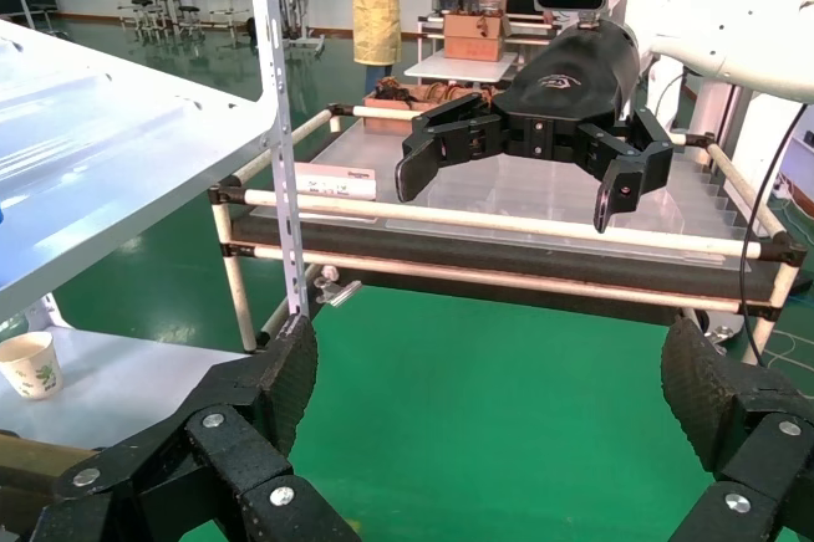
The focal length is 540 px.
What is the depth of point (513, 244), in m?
1.048
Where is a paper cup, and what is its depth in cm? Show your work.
Position in the image: (28, 364)
Endpoints: (18, 336), (32, 398)
Size in pixels = √((32 − 18)² + (398 − 336)²) = 64 px
Actual size ≈ 9.5 cm
Distance from the camera = focal length × actual size / size in pixels = 540 × 9.5 / 64 = 80.2 cm
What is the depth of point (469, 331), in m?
0.780
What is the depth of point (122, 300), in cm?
216.9
